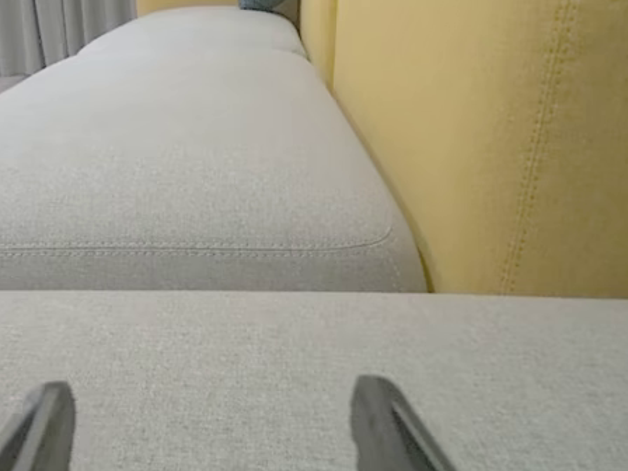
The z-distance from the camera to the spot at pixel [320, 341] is 0.307 m.
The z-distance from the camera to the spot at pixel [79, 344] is 0.290 m.
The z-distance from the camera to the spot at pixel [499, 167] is 0.515 m.
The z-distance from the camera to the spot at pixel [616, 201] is 0.482 m.
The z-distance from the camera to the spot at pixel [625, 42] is 0.452 m.
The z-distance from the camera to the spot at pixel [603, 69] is 0.461 m.
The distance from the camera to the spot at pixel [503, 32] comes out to 0.504 m.
